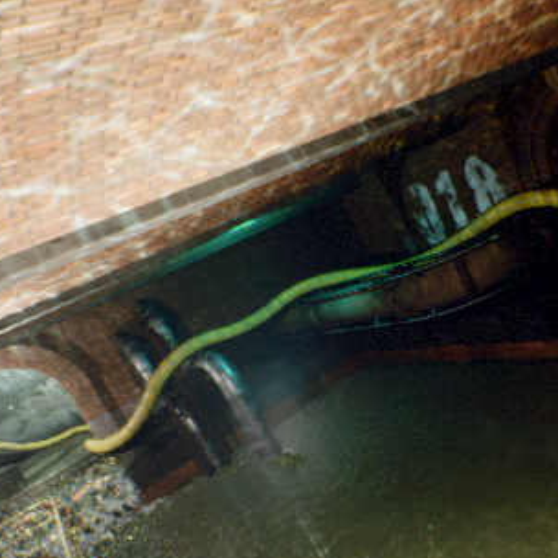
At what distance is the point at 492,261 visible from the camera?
1173 centimetres

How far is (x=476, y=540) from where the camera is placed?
1394cm

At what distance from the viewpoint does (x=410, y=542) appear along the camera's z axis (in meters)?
15.6

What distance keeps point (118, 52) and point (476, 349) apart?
524 inches

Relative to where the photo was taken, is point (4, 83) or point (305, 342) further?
point (305, 342)

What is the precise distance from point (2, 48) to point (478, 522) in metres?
15.3

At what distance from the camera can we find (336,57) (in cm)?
464

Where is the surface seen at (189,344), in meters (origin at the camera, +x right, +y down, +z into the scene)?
(-2.31, 1.90, 16.95)

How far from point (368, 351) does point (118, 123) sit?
16631mm

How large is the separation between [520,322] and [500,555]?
224 inches

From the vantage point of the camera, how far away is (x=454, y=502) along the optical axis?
15.9m

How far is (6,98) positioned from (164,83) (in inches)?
36.5

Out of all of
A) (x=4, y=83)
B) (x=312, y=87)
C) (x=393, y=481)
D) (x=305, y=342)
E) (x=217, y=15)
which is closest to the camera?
(x=4, y=83)

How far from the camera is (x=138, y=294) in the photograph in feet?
65.8

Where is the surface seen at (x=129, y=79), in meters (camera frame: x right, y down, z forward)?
(-0.76, -1.05, 3.49)

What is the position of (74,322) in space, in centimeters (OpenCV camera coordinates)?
(-598, 144, 1925)

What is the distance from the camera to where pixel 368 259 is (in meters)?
21.5

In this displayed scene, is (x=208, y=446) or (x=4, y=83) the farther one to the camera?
(x=208, y=446)

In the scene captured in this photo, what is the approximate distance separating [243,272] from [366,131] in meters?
15.4

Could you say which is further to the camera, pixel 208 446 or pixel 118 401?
pixel 118 401

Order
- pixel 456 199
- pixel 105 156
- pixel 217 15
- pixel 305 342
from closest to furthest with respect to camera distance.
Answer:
pixel 217 15, pixel 105 156, pixel 456 199, pixel 305 342

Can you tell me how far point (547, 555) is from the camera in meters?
11.9

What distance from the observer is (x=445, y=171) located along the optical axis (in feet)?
53.2
